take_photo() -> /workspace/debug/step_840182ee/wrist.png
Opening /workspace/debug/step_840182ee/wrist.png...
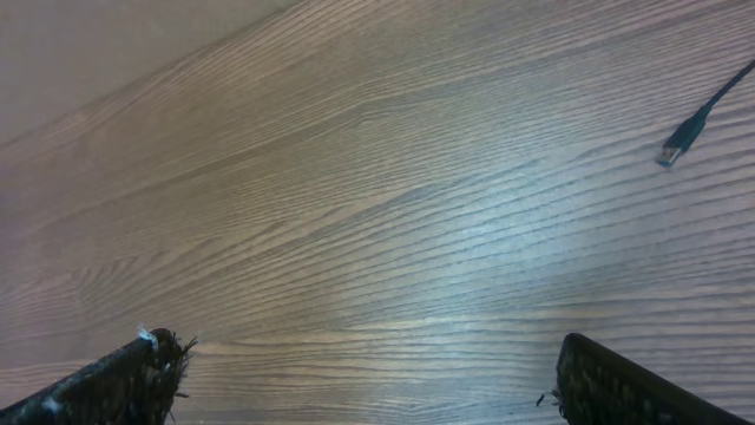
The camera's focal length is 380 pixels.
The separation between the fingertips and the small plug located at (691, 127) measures 32.1 centimetres.
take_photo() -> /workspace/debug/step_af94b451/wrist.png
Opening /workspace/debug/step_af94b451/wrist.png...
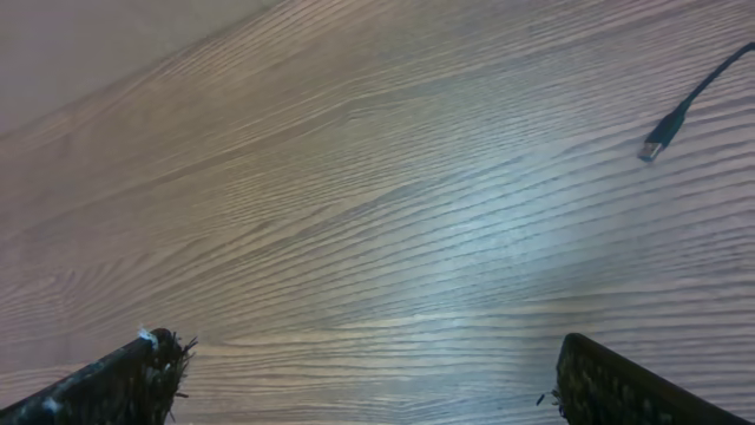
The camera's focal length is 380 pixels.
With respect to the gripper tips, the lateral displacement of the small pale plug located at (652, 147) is 21.3 centimetres to the right.
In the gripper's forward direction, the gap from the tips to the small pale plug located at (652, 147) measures 21.8 centimetres.
